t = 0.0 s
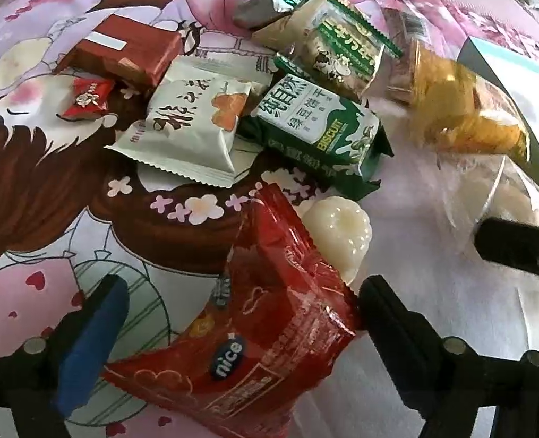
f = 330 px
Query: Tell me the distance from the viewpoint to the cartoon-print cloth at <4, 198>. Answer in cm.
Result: 13.2 cm
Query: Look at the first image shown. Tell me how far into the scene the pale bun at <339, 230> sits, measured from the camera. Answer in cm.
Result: 11.6 cm
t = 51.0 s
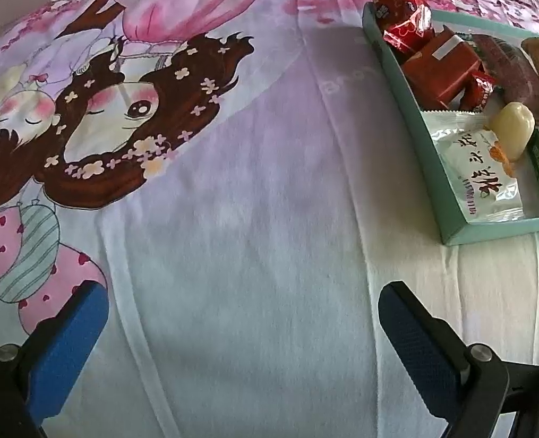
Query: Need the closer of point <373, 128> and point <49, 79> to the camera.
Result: point <373, 128>
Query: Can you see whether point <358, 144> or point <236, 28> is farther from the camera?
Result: point <236, 28>
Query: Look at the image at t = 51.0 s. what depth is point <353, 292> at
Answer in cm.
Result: 16.4 cm
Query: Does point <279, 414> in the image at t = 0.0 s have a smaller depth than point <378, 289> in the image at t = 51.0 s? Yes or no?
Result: yes
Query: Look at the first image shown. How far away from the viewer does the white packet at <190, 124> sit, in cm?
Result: 15.0 cm
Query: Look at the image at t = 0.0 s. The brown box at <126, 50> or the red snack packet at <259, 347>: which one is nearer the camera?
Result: the red snack packet
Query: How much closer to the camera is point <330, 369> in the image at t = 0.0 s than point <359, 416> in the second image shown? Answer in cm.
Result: 4.8 cm
